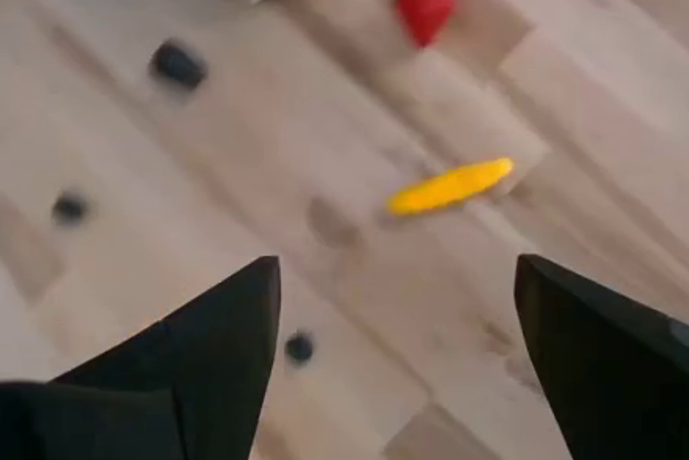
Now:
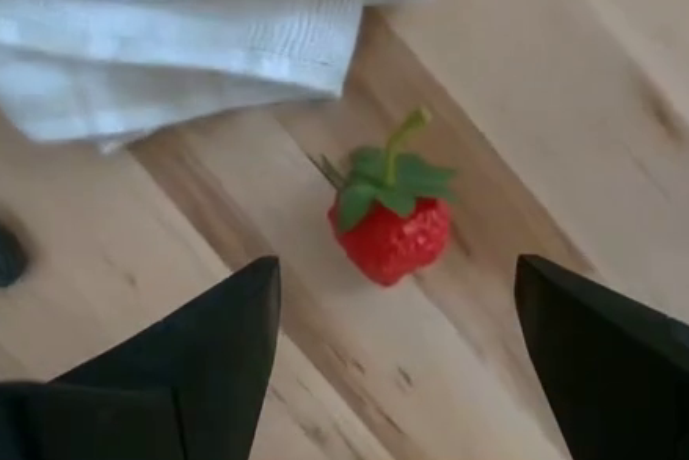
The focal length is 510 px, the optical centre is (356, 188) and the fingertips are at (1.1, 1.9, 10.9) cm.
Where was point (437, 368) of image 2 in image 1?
[462, 99]
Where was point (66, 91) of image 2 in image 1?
out of view
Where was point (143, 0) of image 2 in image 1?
out of view
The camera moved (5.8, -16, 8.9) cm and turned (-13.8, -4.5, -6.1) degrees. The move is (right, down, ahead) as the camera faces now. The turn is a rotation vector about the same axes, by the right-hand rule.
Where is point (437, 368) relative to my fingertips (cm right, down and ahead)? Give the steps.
In image 1: (462, 99)
Lens distortion: small
With the camera's turn undone = (462, 99) rotated by (13.8, 4.5, 6.1) degrees = (531, -23)
Parallax in y = -23 - 368 = -391 px
Pixels from centre = -23 - 188 = -211 px
Depth = (focal length × move down - pixels from centre × move ahead) / parallax = (510 × (-16) - (-211) × 8.9) / (-391) = (-8160 - (-1877.9)) / (-391) = -6282.1 / (-391) = 16.1 cm
Right of the camera = (x - centre x) × depth / focal length = (437 - 356) × 16.1 / 510 = 2.6 cm
Down from the camera = (y - centre y) × depth / focal length = (368 - 188) × 16.1 / 510 = 5.7 cm
From the fingertips = (right, down, depth) - fingertips = (2.6, 5.7, 16.1) - (1.1, 1.9, 10.9) = (1.5, 3.8, 5.2) cm
Between the fingers? no
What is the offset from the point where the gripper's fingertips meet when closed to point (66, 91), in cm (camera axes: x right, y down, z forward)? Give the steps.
In image 1: out of view, so can't triangulate
Estimated depth ≈ 13.9 cm
Right of the camera = (x - centre x) × depth / focal length = (66 - 356) × 13.9 / 510 = -7.9 cm
Down from the camera = (y - centre y) × depth / focal length = (91 - 188) × 13.9 / 510 = -2.6 cm
From the fingertips = (right, down, depth) - fingertips = (-7.9, -2.6, 13.9) - (1.1, 1.9, 10.9) = (-9.0, -4.5, 3.0) cm
Between the fingers? no
